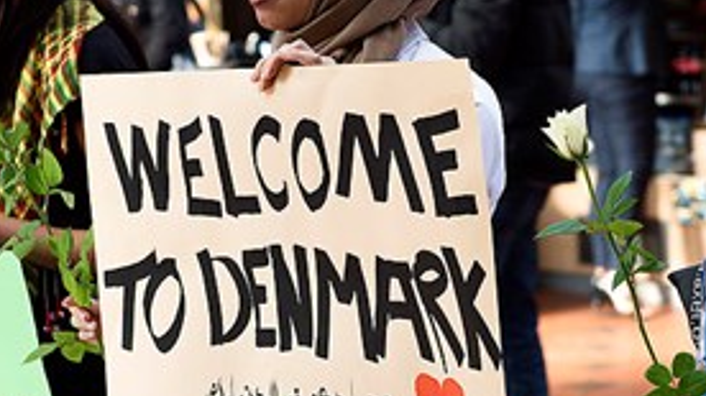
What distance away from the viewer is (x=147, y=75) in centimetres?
323

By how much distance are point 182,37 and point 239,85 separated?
7674 mm

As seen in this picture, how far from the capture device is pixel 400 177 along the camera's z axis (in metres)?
2.95

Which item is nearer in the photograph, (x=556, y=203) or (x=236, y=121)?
(x=236, y=121)

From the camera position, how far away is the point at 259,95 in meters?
3.08

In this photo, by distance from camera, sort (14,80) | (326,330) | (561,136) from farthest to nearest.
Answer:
(14,80) → (326,330) → (561,136)

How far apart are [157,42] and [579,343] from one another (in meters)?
2.24

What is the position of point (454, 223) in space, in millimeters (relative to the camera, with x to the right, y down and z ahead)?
(118, 30, 2920)

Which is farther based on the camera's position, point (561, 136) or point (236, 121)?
point (236, 121)

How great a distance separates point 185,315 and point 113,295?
0.12m

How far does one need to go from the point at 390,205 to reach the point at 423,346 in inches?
6.7

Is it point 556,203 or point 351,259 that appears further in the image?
point 556,203

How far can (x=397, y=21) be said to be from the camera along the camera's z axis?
3.15m

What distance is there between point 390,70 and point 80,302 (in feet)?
2.30

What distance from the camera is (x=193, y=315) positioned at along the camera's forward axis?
3225 millimetres

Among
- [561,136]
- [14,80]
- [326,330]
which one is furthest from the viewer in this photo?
[14,80]

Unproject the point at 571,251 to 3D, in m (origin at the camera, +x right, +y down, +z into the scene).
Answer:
(0.99, 0.24, 11.31)

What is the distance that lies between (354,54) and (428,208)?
0.94 ft

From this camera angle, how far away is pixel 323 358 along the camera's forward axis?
3.09 meters

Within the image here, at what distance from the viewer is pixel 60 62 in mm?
3652

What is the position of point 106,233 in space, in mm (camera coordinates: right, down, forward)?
(-324, 47, 3303)

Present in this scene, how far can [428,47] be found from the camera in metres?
3.19

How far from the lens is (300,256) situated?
3.10m
